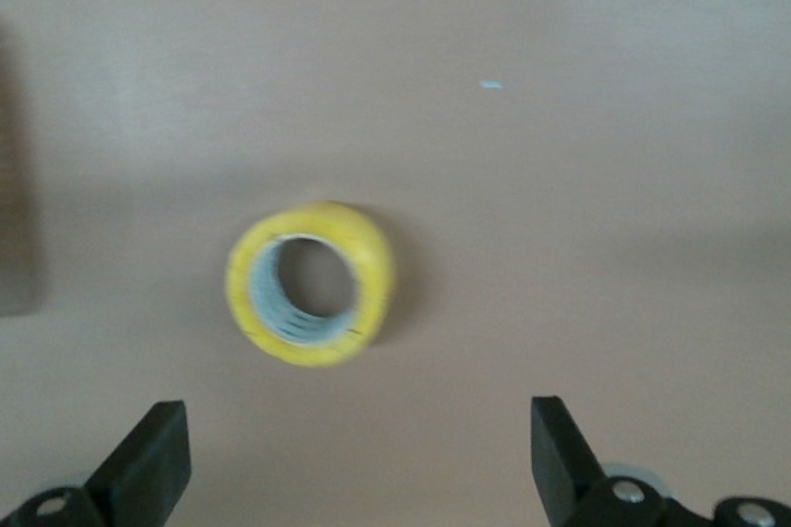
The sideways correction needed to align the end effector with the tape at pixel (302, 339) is 6cm left.
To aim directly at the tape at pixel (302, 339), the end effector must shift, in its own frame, down.
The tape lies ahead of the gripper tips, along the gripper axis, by 23cm.
